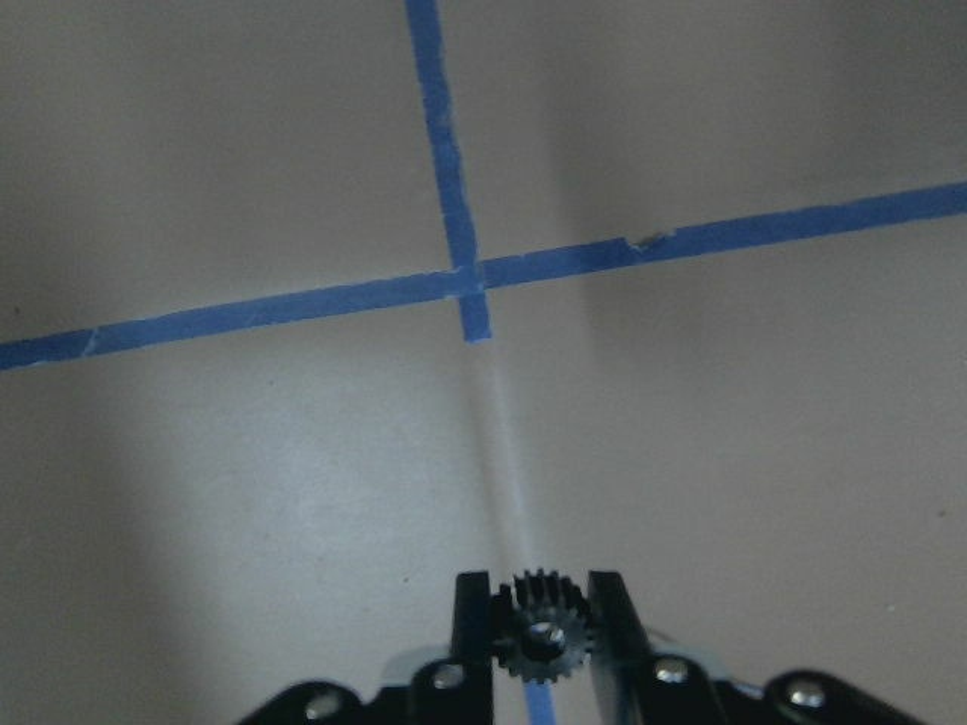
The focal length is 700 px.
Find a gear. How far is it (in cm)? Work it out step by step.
Location: (546, 638)
Edge pixels: (541, 570), (545, 680)
Size in the image = √((545 − 541)² + (680 − 570)²) = 110 px
True size ≈ 2.3 cm
Depth = focal length × true size ÷ size in the image = 700 × 2.3 ÷ 110 = 14.6 cm
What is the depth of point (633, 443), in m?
0.25
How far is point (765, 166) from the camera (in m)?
0.23
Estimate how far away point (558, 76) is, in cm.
22.6
